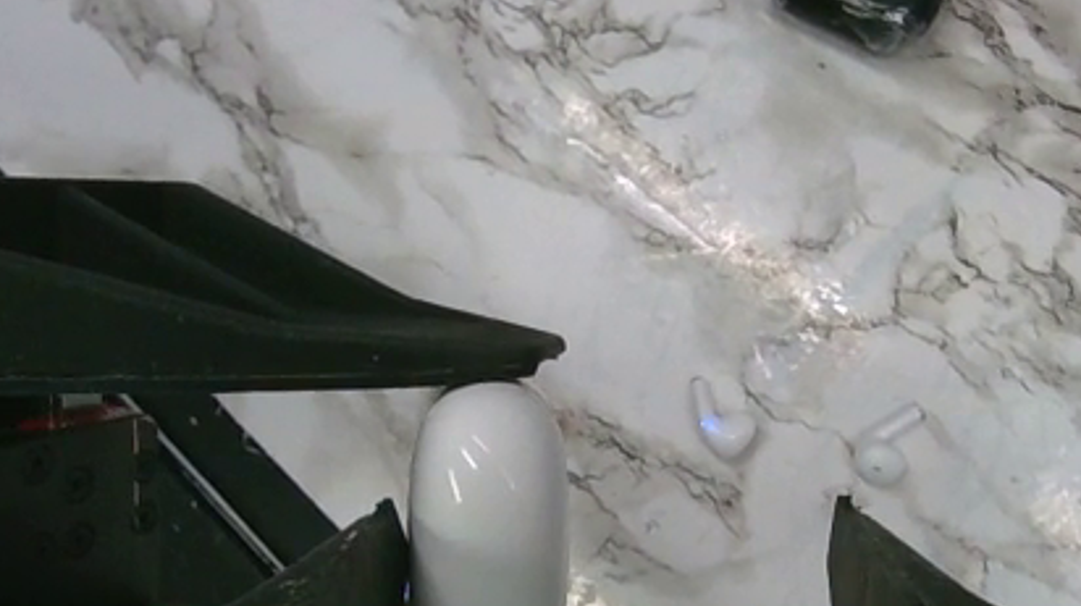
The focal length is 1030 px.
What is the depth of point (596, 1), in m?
0.405
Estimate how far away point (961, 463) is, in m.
0.365
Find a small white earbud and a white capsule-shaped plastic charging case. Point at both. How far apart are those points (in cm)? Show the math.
Small white earbud: at (880, 465), depth ≈ 36.8 cm
White capsule-shaped plastic charging case: at (489, 484), depth ≈ 14.3 cm
Difference across the image ≈ 10.3 cm
Depth difference = 36.8 - 14.3 = 22.5 cm
Straight-line distance = √(difference across the image² + depth difference²) = √(10.3² + 22.5²) = 24.7 cm
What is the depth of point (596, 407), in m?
0.390
